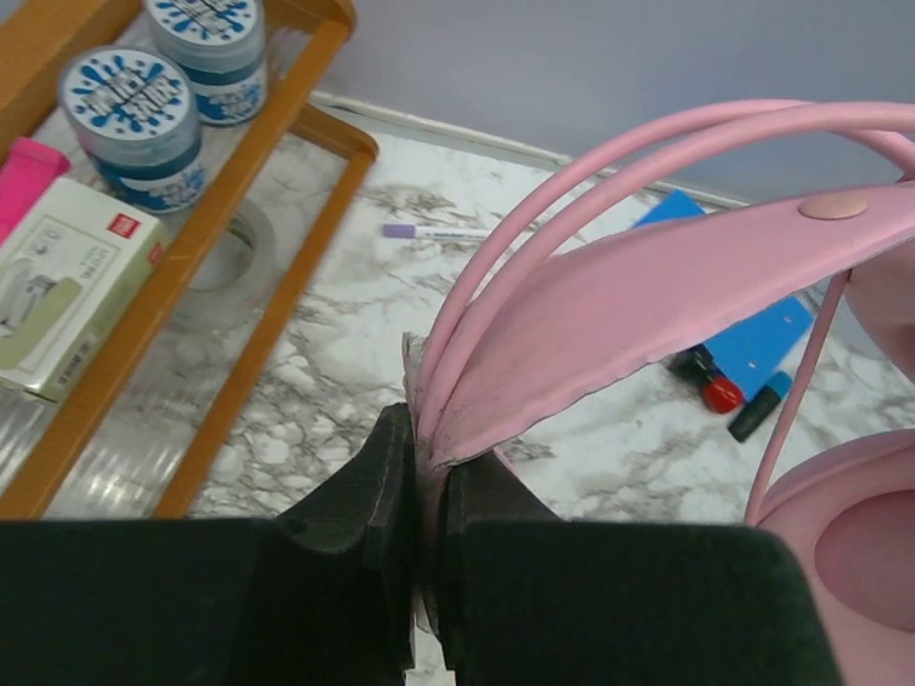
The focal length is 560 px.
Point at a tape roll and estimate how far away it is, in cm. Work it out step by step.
Pixel: (233, 282)
Edges: (203, 329), (271, 227)
Size in pixels = √((271 - 203)² + (329 - 227)²) = 123 px
Actual size ≈ 10.2 cm
Distance from the camera = focal length × actual size / size in pixels = 560 × 10.2 / 123 = 46.4 cm
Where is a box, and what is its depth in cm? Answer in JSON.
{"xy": [77, 257], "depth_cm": 29.4}
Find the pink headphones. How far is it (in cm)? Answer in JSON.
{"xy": [564, 325], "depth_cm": 10.7}
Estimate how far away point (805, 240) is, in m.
0.099
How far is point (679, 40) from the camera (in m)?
0.503
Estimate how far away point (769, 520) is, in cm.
20.4
